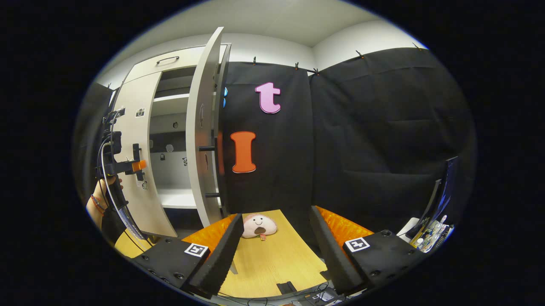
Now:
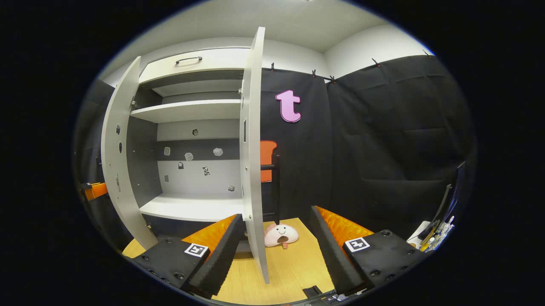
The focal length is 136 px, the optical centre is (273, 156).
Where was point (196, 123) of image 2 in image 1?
[176, 116]
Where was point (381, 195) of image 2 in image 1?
[364, 188]
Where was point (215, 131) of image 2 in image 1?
hidden
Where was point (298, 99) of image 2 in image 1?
[278, 91]
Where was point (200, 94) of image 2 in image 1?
[181, 89]
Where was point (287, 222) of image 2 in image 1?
[265, 214]
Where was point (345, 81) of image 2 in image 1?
[328, 73]
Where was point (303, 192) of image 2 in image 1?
[283, 184]
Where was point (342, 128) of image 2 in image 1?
[324, 119]
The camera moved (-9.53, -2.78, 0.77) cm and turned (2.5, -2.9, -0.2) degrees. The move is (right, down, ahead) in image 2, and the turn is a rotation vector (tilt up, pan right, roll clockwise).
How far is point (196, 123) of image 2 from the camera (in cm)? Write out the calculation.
In image 1: (176, 116)
Lens distortion: too large to triangulate
Estimated depth ~ 58.6 cm
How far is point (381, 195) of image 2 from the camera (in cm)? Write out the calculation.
In image 1: (364, 188)
Lens distortion: too large to triangulate
Estimated depth ~ 62.9 cm
